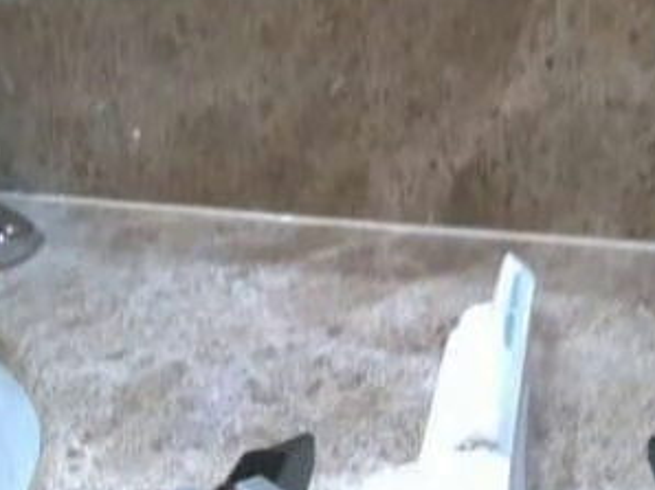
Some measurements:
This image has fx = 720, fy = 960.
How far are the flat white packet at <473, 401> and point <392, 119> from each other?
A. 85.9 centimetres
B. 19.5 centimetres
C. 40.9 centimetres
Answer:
B
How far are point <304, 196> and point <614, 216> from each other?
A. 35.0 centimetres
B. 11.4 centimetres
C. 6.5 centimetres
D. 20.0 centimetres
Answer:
D
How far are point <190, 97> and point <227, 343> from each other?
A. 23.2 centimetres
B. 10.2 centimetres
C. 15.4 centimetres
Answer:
C
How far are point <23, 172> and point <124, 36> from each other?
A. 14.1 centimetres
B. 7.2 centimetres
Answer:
A
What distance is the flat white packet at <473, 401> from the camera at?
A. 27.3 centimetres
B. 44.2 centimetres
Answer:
A
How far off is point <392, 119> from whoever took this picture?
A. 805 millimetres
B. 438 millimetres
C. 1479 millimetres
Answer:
B
